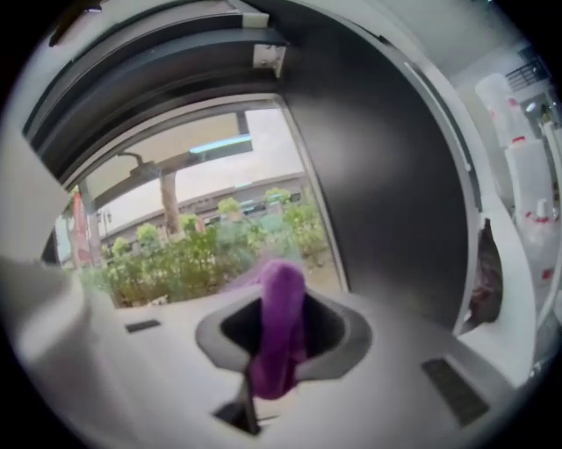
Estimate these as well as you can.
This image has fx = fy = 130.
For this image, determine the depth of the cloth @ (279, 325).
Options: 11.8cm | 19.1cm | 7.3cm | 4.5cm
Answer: 7.3cm
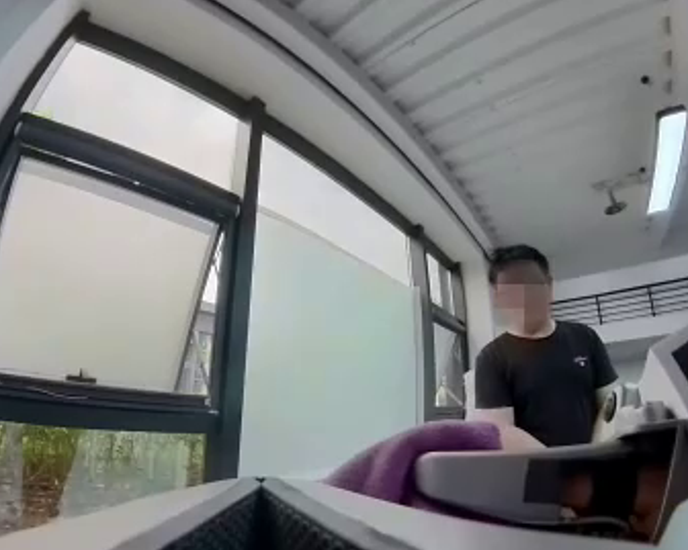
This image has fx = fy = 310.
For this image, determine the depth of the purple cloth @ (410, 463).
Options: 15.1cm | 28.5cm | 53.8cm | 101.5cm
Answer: 15.1cm
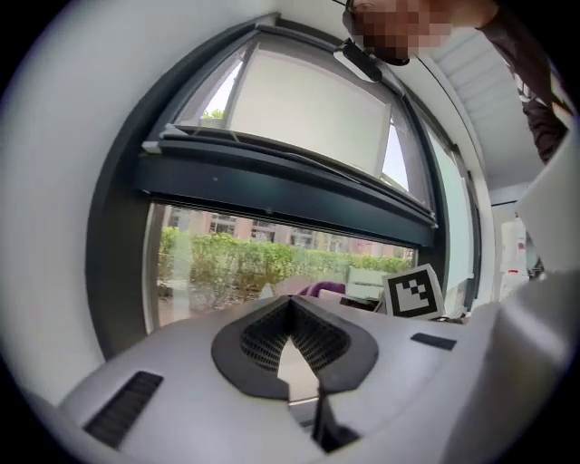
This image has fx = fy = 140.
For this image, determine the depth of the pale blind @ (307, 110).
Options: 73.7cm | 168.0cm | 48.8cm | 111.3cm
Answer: 48.8cm
